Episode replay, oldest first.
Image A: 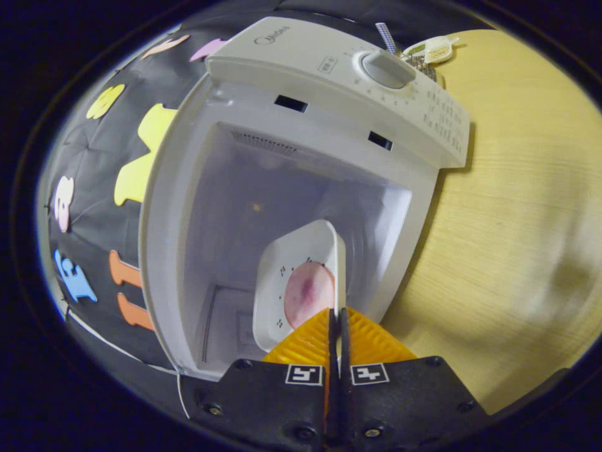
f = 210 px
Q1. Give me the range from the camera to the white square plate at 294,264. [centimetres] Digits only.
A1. 20.1

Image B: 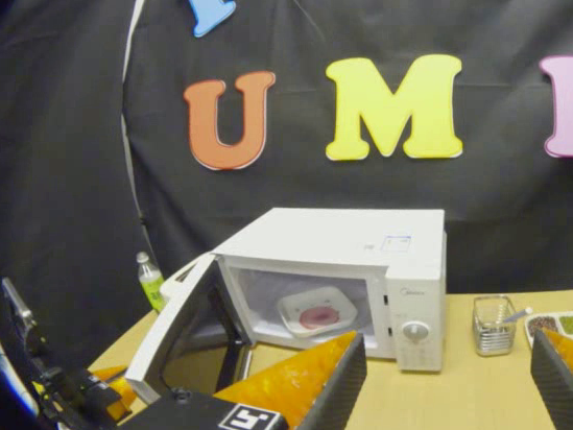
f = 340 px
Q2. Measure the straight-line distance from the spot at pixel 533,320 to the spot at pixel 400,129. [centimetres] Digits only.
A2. 63.5

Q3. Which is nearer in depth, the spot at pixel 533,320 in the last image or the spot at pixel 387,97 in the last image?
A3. spot at pixel 533,320 in the last image

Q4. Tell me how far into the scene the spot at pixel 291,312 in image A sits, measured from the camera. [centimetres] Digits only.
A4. 18.6

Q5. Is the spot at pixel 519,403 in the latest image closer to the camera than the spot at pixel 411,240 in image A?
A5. Nope.

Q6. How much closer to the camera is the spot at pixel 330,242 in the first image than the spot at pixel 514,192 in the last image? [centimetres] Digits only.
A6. 56.9

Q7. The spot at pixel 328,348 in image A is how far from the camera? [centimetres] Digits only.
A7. 8.2

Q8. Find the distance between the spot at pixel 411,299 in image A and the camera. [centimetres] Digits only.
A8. 17.5

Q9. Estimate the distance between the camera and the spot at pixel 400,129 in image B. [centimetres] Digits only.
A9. 81.9

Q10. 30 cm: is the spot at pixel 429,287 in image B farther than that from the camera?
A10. Yep.

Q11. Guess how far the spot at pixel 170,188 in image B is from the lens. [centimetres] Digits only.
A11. 100.7

